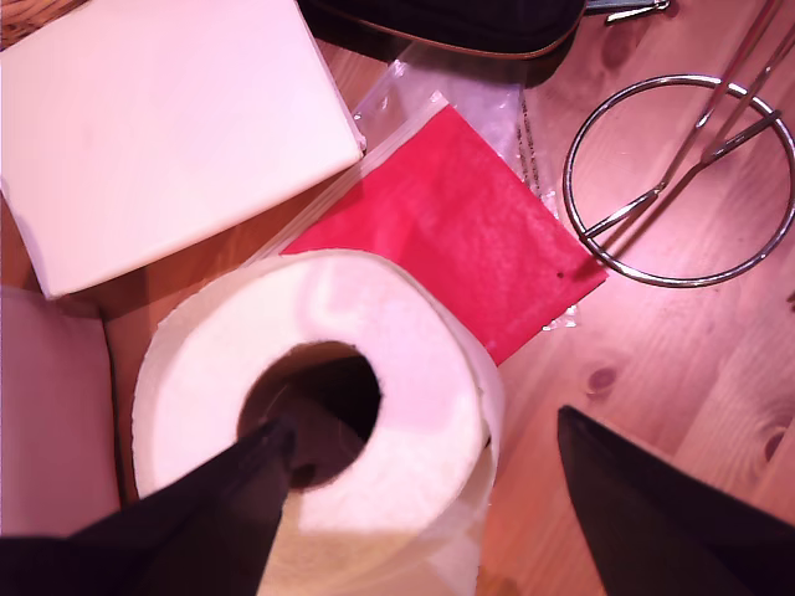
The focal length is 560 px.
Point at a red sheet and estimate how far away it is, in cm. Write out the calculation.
Position in the image: (442, 210)
Edges: (365, 176), (522, 344)
Span in the image = sqrt((522 - 365)**2 + (344 - 176)**2) = 230 px
Physical span ~ 15.5 cm
Depth = focal length * physical span / span in the image = 560 * 15.5 / 230 = 37.7 cm
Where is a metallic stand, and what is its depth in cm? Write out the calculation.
Position in the image: (718, 148)
Edges: (655, 78), (764, 256)
Span in the image = sqrt((764 - 655)**2 + (256 - 78)**2) = 209 px
Physical span ~ 13.1 cm
Depth = focal length * physical span / span in the image = 560 * 13.1 / 209 = 35.1 cm
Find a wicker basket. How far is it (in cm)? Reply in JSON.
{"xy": [20, 24], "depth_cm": 33.8}
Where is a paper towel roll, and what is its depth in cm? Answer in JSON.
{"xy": [410, 497], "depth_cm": 14.7}
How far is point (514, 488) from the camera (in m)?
0.34
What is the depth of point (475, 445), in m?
0.15
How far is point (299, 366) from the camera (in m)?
0.17
